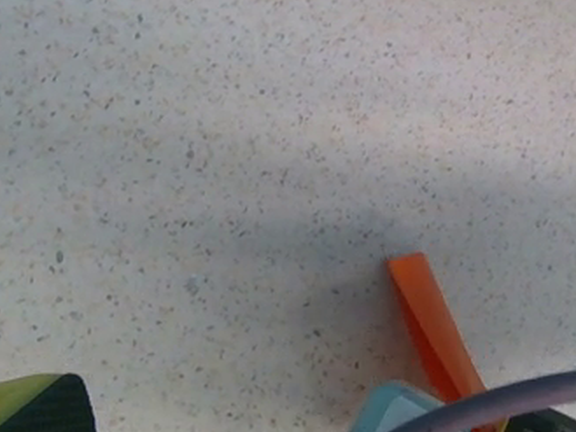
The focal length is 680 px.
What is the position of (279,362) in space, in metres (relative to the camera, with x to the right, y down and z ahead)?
(-0.003, 0.075, 0.363)

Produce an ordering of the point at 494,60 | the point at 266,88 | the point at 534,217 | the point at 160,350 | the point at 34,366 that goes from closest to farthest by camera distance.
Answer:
the point at 34,366
the point at 160,350
the point at 266,88
the point at 534,217
the point at 494,60

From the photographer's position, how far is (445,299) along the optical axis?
1.367 feet

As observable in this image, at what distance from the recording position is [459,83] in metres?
0.479

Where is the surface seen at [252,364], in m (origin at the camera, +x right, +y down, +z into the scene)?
(-0.017, 0.075, 0.357)

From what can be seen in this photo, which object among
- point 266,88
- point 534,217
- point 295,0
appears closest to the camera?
point 266,88

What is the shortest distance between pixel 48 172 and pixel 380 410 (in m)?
0.194

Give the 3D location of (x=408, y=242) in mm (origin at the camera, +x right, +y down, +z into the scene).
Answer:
(75, 16, 419)

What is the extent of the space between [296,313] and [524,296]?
169 millimetres

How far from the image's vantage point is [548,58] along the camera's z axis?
53.4 cm

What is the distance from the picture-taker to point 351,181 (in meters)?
0.415

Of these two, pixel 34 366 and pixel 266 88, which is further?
pixel 266 88

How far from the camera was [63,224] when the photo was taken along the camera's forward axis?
0.339m

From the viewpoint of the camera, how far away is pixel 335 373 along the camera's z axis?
37.4 cm

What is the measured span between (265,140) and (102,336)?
5.48 inches

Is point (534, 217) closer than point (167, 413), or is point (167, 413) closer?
point (167, 413)

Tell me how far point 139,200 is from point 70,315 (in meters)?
0.065

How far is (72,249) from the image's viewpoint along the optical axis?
0.337 metres

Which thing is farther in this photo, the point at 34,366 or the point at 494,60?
the point at 494,60

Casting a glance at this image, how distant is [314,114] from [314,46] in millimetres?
49

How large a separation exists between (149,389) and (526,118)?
1.093 ft

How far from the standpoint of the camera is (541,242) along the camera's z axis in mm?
468

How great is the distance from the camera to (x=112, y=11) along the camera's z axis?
382 mm
